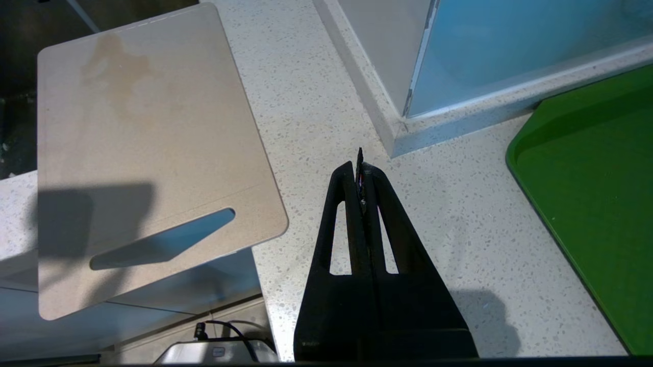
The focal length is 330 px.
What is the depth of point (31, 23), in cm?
59.7
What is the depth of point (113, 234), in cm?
33.2
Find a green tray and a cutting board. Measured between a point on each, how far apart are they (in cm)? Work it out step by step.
Green tray: pixel (579, 157), depth ~ 35.8 cm
Cutting board: pixel (159, 199), depth ~ 34.7 cm
Gap in the image plane ~ 45.9 cm
Depth gap = 35.8 - 34.7 = 1.1 cm
Straight-line distance = sqrt(gap in the image plane**2 + depth gap**2) = sqrt(45.9**2 + 1.1**2) = 45.9 cm
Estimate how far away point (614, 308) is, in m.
0.290
